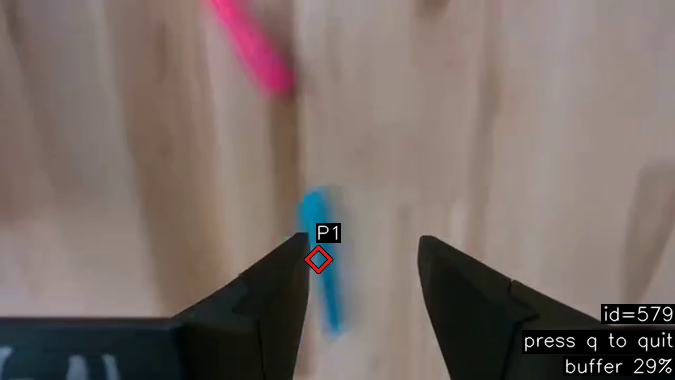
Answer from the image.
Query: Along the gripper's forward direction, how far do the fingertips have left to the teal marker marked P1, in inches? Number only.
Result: 2.7
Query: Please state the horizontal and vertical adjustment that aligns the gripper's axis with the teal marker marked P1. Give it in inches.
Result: left by 0.9 and down by 1.7
